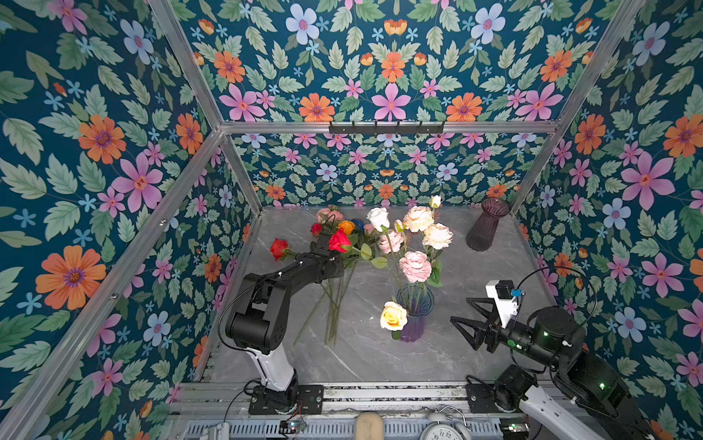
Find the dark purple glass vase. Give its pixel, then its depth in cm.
(480, 237), 109.2 cm
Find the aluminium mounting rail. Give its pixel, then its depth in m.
(433, 398), 0.765 m
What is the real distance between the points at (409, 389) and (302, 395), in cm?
30.8
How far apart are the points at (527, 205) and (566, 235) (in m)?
0.260
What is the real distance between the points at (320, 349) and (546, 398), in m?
0.610
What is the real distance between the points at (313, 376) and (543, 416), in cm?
59.4
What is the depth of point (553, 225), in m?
1.010
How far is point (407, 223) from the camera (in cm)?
67.4
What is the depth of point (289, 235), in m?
1.136
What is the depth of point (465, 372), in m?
0.802
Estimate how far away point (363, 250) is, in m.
0.678
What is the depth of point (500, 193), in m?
1.204
